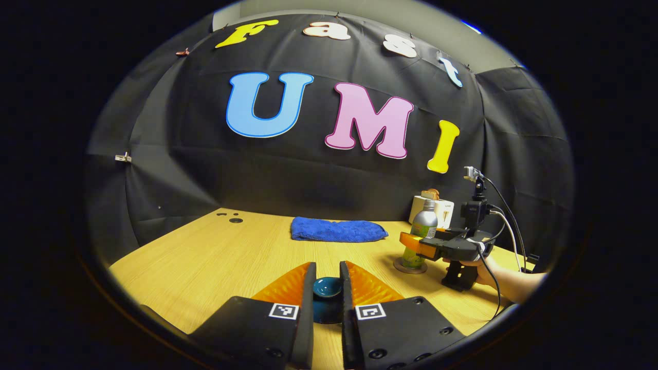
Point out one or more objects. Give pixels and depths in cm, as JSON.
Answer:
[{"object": "towel", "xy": [336, 229], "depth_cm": 55.5}, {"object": "dark blue teacup lid", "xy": [327, 287], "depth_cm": 10.3}, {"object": "bottle", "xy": [420, 232], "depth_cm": 33.3}]

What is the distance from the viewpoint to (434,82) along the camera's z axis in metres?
0.573

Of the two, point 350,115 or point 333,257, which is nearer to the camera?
point 333,257

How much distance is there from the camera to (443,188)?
0.739 metres

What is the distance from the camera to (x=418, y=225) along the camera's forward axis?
341 millimetres

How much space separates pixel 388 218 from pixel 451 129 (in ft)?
2.131

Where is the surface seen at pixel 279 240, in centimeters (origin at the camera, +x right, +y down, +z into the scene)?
(-15.4, 18.9, 47.1)

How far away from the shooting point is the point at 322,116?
577 millimetres

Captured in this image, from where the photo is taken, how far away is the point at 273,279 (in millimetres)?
267

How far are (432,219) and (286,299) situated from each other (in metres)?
0.375

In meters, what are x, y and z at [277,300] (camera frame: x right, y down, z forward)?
(-0.030, 0.075, 0.070)

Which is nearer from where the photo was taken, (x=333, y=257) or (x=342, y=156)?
(x=333, y=257)

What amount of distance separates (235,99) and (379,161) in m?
0.669

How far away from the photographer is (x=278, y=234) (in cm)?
51.4

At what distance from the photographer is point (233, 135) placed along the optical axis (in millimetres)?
530

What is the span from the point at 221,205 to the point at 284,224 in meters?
0.319

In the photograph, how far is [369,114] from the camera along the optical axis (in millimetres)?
597
